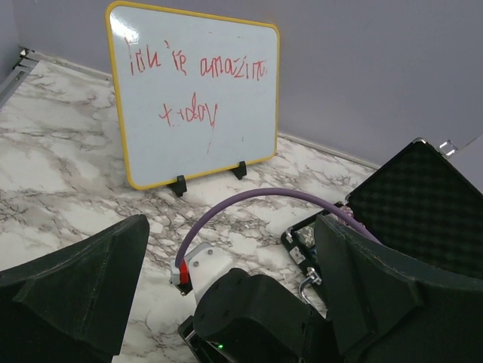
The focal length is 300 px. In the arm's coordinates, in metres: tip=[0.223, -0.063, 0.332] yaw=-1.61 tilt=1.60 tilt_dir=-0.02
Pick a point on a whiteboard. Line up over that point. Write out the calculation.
Whiteboard: at (195, 75)
Where the gripper would land: (134, 357)
Error right in the picture ≈ -0.020 m (measured in the arm's xy plane; from this camera angle, the point appears right of the landing spot)
Error up in the picture ≈ 0.398 m
Picture right, in the arm's axes = (cos(yaw), sin(yaw)) = (cos(-1.61), sin(-1.61)) = (-0.039, -0.999)
Picture up, in the arm's axes = (-sin(yaw), cos(yaw)) = (0.999, -0.039)
Move = error right × picture right + error up × picture up = -0.020 × (-0.039, -0.999) + 0.398 × (0.999, -0.039) = (0.398, 0.004) m
Target = tip + move = (0.223, -0.063) + (0.398, 0.004) = (0.621, -0.059) m
Distance to move = √(0.398² + 0.004²) = 0.398 m
Lined up already (within 0.02 m)? 0.398 ≥ 0.02, so no
